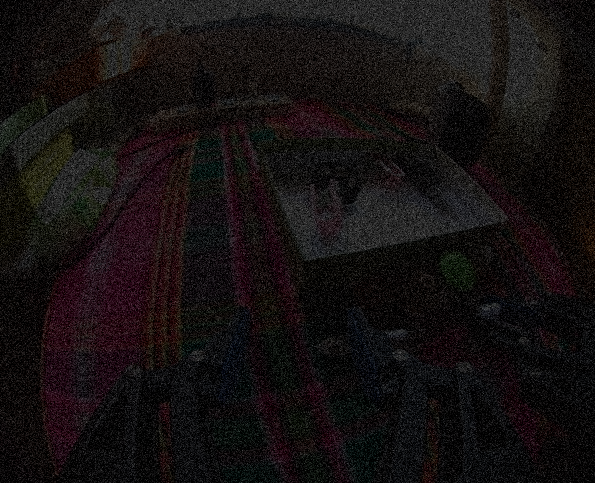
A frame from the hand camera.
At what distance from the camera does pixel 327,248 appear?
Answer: 166 mm or so.
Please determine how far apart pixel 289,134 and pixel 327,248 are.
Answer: Estimated: 209 mm.
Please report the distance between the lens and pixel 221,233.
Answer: I'd estimate 171 mm.
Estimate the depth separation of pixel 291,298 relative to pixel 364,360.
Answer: 59 mm farther.
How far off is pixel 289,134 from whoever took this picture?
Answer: Approximately 292 mm.
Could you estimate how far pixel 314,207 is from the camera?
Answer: That's 167 mm.
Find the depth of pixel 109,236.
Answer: I'd estimate 159 mm.
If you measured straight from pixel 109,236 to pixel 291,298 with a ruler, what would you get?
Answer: Close to 177 mm.
